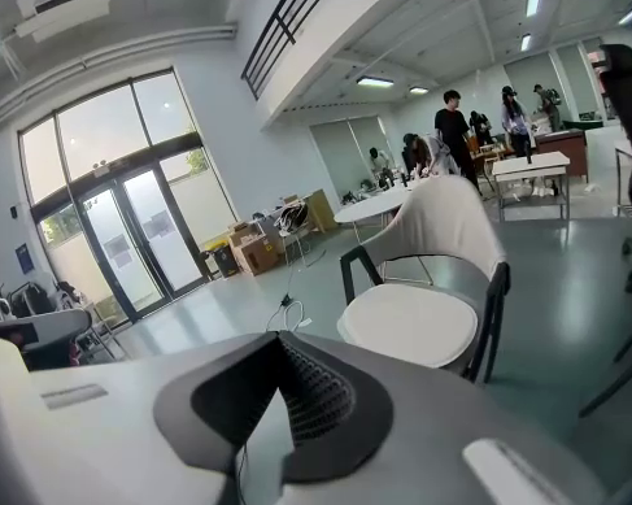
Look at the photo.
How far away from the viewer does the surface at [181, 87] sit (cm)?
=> Close to 245.4 centimetres.
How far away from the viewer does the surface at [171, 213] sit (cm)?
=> Close to 285.2 centimetres.
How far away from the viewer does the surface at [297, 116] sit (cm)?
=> Close to 383.0 centimetres.
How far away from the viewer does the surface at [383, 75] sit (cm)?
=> Close to 319.7 centimetres.
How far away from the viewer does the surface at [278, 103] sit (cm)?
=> Close to 268.4 centimetres.
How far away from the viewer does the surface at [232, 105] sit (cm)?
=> Close to 300.2 centimetres.
